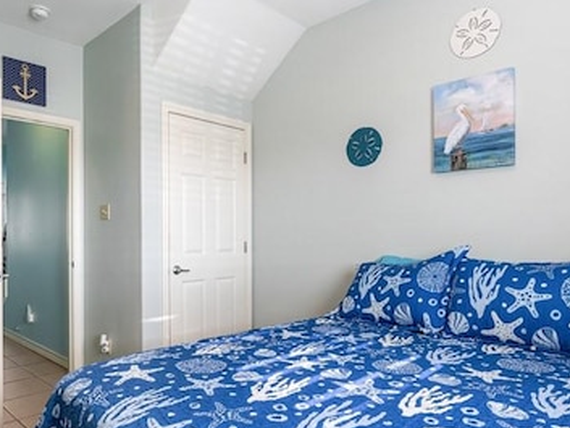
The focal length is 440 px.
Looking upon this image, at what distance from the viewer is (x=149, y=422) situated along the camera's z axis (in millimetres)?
1029

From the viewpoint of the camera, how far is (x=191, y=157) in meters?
3.20

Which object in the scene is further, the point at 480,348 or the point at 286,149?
the point at 286,149

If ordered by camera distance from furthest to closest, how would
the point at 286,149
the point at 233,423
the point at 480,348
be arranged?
1. the point at 286,149
2. the point at 480,348
3. the point at 233,423

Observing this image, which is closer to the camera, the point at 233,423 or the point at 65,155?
the point at 233,423

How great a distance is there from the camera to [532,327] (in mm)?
1841

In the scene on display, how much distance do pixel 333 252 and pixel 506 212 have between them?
108 centimetres

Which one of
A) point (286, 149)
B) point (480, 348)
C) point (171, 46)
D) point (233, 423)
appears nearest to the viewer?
point (233, 423)

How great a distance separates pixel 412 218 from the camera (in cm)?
274

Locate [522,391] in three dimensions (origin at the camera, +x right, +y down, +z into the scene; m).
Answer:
(0.69, 0.53, 1.34)

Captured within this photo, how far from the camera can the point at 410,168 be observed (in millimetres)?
2767

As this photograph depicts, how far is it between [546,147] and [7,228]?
4855mm

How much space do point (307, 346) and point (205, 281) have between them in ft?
5.37

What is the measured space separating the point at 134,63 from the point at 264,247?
1655 mm

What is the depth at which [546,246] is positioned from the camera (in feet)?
7.54

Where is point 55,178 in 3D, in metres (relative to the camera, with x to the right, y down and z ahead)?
(-2.09, -0.32, 3.79)

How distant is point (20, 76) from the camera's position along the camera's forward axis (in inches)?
118

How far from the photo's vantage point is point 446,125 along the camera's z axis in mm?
2623

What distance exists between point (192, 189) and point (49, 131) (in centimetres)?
178

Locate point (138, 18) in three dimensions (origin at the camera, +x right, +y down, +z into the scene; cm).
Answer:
(-100, -130, 292)

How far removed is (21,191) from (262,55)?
9.59ft

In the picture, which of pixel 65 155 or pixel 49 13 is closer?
pixel 49 13

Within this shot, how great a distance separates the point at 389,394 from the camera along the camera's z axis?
1276mm
